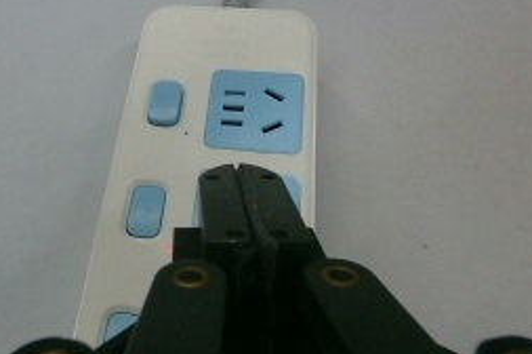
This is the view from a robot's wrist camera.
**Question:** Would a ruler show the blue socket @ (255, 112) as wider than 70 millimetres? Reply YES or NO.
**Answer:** NO

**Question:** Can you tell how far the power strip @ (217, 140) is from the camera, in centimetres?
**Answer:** About 16.1 centimetres from the camera.

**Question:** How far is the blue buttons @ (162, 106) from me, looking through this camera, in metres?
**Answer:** Somewhere near 0.168 metres.

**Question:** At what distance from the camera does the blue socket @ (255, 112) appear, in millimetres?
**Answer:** I'd say 165 millimetres.

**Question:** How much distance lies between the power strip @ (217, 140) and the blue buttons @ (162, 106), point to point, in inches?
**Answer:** It's about 1.0 inches.

